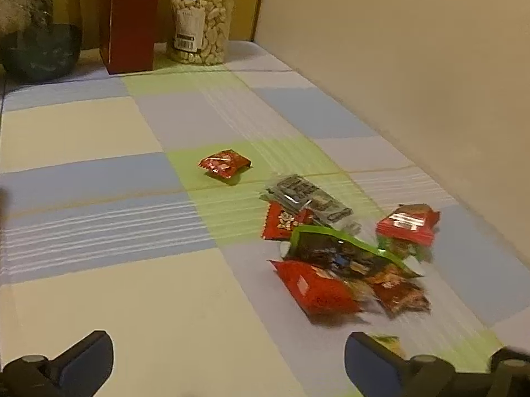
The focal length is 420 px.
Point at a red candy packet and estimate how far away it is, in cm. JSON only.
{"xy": [319, 294], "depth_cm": 26.8}
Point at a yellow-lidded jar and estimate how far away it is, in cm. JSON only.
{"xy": [202, 1], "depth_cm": 55.1}
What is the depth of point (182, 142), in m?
0.44
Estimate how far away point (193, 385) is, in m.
0.23
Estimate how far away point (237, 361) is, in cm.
24.9
